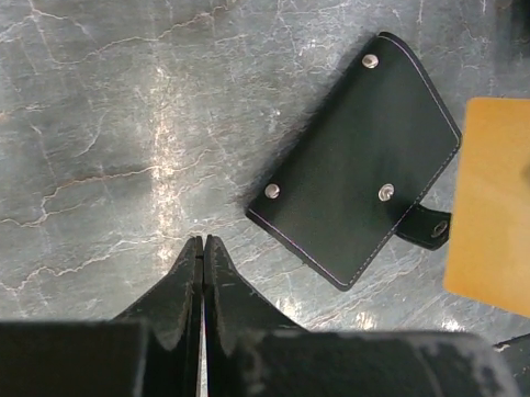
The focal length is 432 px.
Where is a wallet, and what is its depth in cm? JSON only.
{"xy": [351, 186], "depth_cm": 20.4}
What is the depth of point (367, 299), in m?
0.26
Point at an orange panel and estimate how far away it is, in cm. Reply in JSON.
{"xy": [505, 208], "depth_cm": 16.1}
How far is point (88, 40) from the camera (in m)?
0.15
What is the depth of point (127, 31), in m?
0.16
